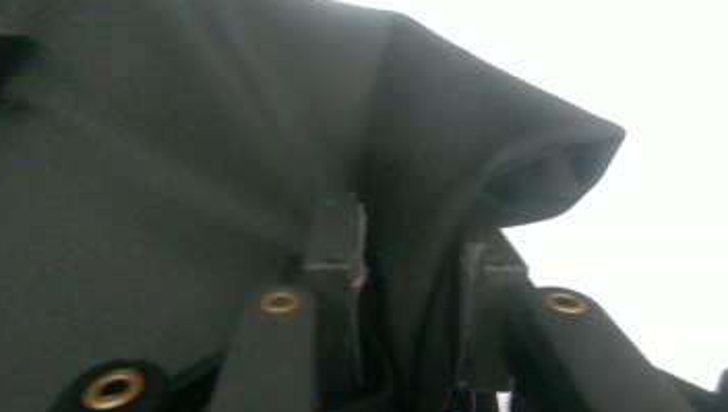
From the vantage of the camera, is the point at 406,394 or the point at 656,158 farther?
the point at 656,158

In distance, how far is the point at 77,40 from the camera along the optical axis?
0.119 m

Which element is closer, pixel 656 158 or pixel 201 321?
pixel 201 321

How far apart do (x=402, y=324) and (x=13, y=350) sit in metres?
0.086

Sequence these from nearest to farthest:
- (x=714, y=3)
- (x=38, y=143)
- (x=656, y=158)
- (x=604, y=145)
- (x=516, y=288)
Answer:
(x=516, y=288) < (x=604, y=145) < (x=38, y=143) < (x=656, y=158) < (x=714, y=3)

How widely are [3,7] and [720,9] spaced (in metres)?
0.246

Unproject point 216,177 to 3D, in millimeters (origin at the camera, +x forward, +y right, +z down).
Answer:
(112, -37, -7)

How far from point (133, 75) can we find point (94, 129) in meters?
0.018

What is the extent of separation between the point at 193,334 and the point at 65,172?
59 millimetres

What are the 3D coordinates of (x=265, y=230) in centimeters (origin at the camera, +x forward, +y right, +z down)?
(10.4, -2.3, 0.6)

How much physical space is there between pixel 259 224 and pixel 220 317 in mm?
23

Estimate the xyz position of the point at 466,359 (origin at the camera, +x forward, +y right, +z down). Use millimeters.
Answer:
(76, 17, 26)

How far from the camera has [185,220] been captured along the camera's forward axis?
0.111 metres

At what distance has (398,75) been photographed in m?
0.112

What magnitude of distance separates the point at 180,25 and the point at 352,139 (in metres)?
0.058

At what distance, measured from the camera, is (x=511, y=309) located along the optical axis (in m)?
0.074

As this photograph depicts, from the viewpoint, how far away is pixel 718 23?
0.175m

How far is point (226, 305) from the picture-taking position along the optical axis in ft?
0.333

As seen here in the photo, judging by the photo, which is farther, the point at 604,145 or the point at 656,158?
the point at 656,158

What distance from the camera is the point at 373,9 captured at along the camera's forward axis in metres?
0.122

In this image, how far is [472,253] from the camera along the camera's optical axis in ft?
0.265

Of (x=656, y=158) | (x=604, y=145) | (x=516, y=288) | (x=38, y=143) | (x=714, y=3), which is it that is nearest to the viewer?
(x=516, y=288)

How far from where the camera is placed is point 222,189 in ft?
0.364
